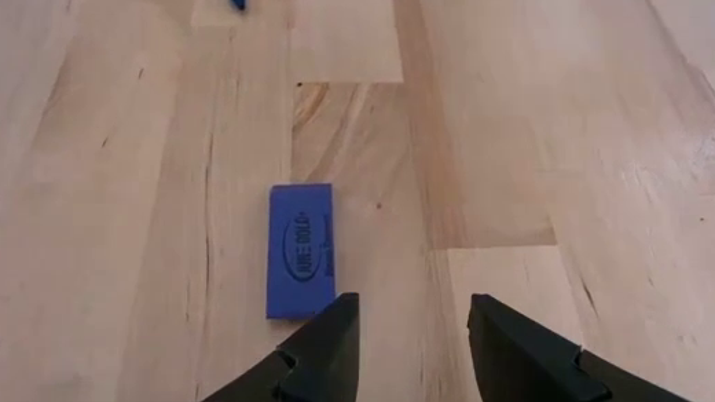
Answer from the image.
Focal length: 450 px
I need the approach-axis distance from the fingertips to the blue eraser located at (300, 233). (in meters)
That'd be 0.038 meters.
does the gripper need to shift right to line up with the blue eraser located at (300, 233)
No.
